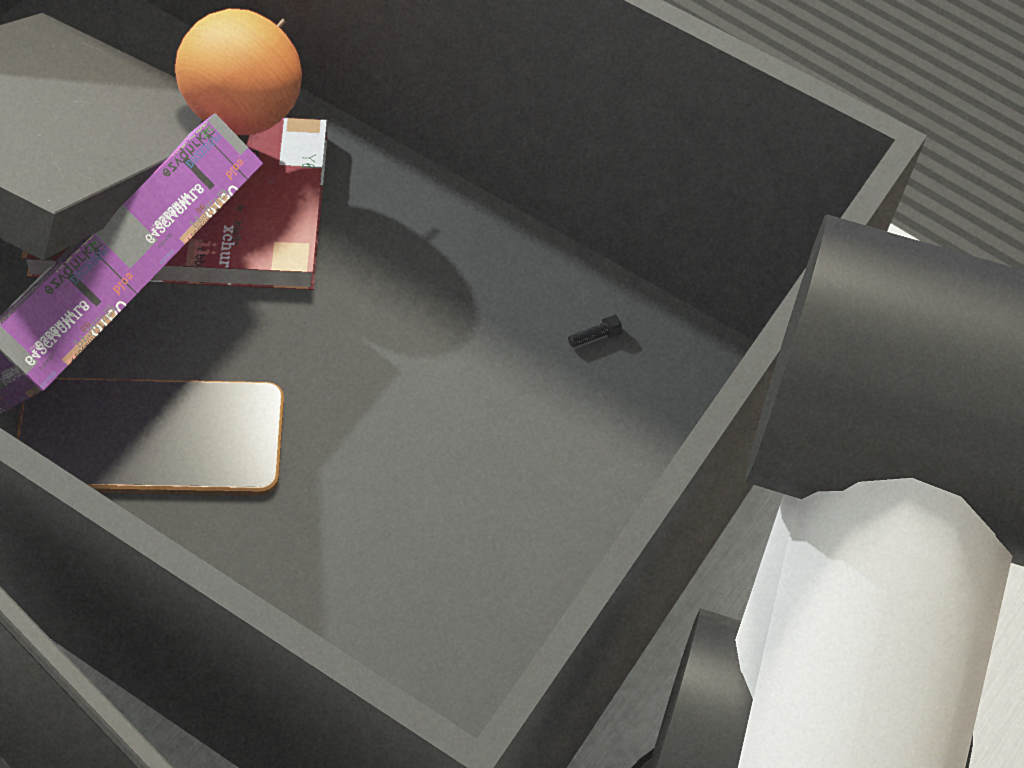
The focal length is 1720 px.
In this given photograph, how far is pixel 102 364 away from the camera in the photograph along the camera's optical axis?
101.4 centimetres

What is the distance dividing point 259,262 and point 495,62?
0.186 metres

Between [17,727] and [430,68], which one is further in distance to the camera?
[430,68]

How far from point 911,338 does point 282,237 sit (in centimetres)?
52.1

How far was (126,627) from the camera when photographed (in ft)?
2.681

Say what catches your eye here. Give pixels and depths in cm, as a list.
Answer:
- bolt [595, 332]: 103.6 cm
- phone [159, 434]: 98.2 cm

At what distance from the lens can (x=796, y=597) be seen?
0.648 m

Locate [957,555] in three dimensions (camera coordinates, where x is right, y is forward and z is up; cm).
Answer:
(16.2, 62.5, -6.2)

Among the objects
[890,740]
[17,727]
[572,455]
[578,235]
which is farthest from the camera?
[578,235]

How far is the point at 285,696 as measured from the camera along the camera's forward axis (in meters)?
0.749

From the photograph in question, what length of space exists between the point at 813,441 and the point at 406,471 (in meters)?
0.403

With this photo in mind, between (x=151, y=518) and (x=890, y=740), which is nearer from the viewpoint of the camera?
(x=890, y=740)

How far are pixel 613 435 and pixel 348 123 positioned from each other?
0.926ft

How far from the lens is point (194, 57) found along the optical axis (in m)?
0.984

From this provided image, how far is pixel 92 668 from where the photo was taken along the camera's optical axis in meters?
0.919

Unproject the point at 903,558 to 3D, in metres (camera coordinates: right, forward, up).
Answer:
(0.142, 0.624, -0.063)

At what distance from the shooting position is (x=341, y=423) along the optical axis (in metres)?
1.003

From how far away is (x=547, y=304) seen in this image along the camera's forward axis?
105.5 centimetres
